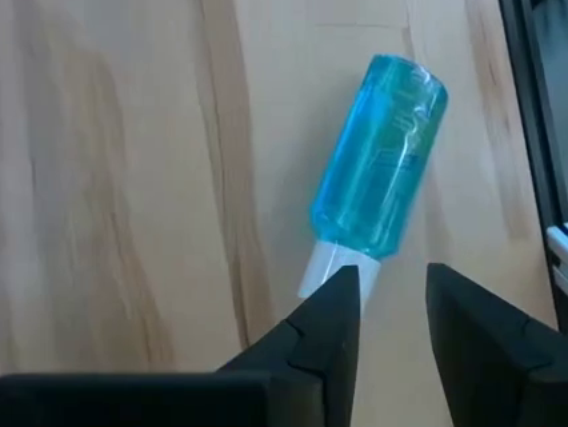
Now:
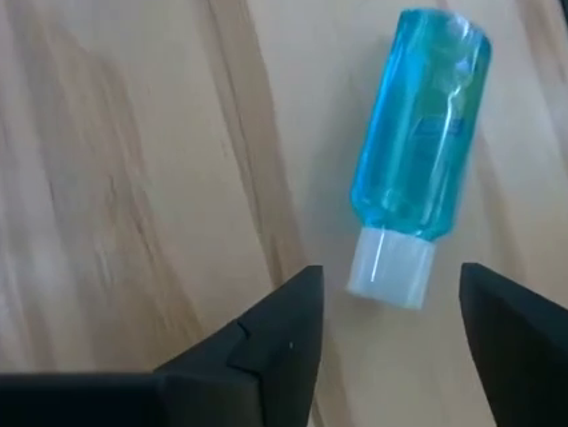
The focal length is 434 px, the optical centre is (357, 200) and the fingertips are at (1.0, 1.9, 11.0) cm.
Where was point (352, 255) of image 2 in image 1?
[306, 265]
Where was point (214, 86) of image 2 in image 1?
[198, 96]
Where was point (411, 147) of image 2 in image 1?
[368, 175]
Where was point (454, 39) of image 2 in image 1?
[416, 86]
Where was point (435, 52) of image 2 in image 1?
[398, 95]
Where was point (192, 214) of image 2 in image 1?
[164, 212]
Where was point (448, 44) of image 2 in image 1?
[411, 90]
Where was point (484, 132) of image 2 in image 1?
[434, 169]
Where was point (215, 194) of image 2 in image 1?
[187, 195]
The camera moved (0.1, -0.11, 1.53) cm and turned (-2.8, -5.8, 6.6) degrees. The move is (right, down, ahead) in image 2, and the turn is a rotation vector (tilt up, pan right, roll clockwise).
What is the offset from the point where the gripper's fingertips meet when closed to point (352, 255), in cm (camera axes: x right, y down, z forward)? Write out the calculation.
In image 1: (306, 265)
Lens distortion: small
With the camera's turn undone = (306, 265) rotated by (2.8, 5.8, -6.6) degrees = (357, 246)
Shift in y = 246 − 255 = -9 px, too small to triangulate
Estimated depth ≈ 13.3 cm
Right of the camera = (x − centre x) × depth ÷ focal length = (352 − 357) × 13.3 ÷ 434 = -0.2 cm
Down from the camera = (y − centre y) × depth ÷ focal length = (255 − 200) × 13.3 ÷ 434 = 1.7 cm
Offset = (right, down, depth) − fingertips = (-0.2, 1.7, 13.3) − (1.0, 1.9, 11.0) = (-1.2, -0.2, 2.3) cm
Is that point where the fingertips would close? no
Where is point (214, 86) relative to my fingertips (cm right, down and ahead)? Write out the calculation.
In image 1: (198, 96)
Lens distortion: small
With the camera's turn undone = (198, 96) rotated by (2.8, 5.8, -6.6) degrees = (233, 93)
Shift in x = 233 − 214 = 19 px
Pixels from centre = 233 − 357 = -124 px
Depth = (focal length × move right − pixels from centre × move ahead) ÷ shift = (434 × 0.1 − (-124) × 1.53) ÷ 19 = (43.4 − (-189.72)) ÷ 19 = 233.12 ÷ 19 = 12.3 cm
Right of the camera = (x − centre x) × depth ÷ focal length = (214 − 357) × 12.3 ÷ 434 = -4.1 cm
Down from the camera = (y − centre y) × depth ÷ focal length = (86 − 200) × 12.3 ÷ 434 = -3.2 cm
Offset = (right, down, depth) − fingertips = (-4.1, -3.2, 12.3) − (1.0, 1.9, 11.0) = (-5.1, -5.1, 1.3) cm
Is that point where the fingertips would close? no
